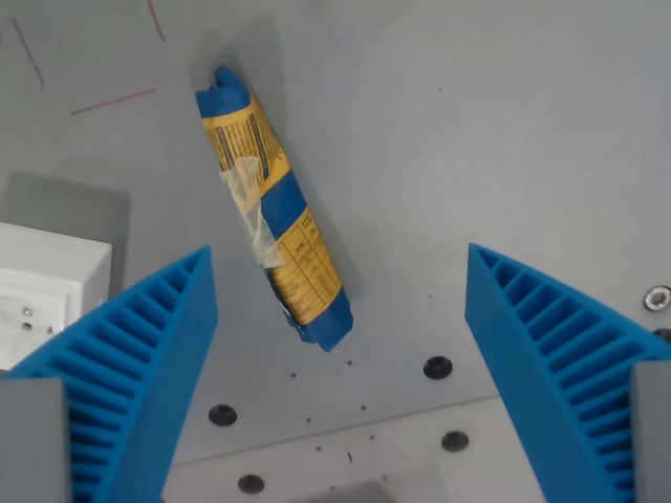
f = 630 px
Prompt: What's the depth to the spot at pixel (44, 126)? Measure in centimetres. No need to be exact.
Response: 32 cm

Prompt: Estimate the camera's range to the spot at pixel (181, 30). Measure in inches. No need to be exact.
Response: 12 in

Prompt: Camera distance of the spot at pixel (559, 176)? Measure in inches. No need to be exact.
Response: 13 in

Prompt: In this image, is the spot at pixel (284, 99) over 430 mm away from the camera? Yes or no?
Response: no

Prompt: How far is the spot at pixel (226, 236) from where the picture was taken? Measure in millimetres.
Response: 352 mm

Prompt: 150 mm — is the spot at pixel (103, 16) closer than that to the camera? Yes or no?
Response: no

